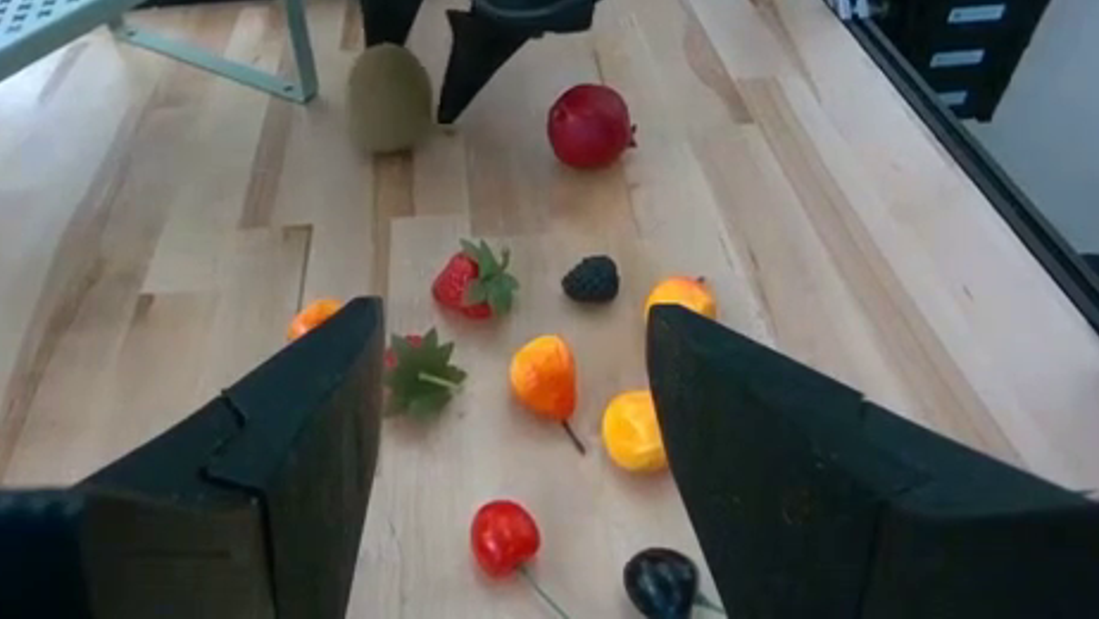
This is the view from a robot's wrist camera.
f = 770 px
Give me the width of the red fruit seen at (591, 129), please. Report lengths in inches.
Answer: 1.7
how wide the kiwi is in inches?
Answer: 2.0
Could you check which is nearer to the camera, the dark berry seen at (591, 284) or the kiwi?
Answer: dark berry
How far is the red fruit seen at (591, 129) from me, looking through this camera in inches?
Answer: 16.7
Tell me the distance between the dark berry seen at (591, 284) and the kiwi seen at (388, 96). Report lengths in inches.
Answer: 6.9
